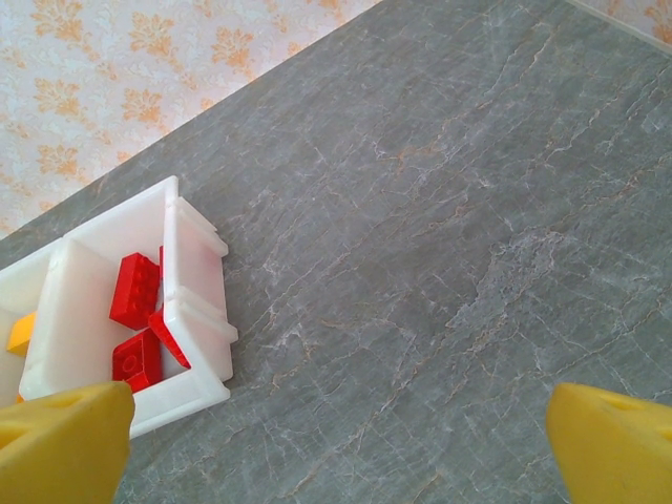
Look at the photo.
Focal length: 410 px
Q: Compare the depth of pixel (x=384, y=55) and pixel (x=573, y=460). Which is farther?
A) pixel (x=573, y=460)
B) pixel (x=384, y=55)
A: B
Q: Say whether pixel (x=611, y=327) is located less than 0.1 metres from the camera that shot this.
A) No
B) Yes
A: A
Q: How far back is pixel (x=212, y=195) relative to pixel (x=143, y=332), as seen by the camera?
A) 0.170 metres
B) 0.276 metres
C) 0.104 metres
D) 0.447 metres
A: C
Q: Range to pixel (x=276, y=242)?
A) 0.366 metres
B) 0.175 metres
A: A
Q: how far away is pixel (x=33, y=278) from the camera in this shot
A) 0.114 metres
B) 0.206 metres
C) 0.679 metres
D) 0.374 metres
A: D
Q: how far apart pixel (x=33, y=278) and pixel (x=276, y=242)
A) 0.131 metres
B) 0.229 metres
C) 0.399 metres
A: B
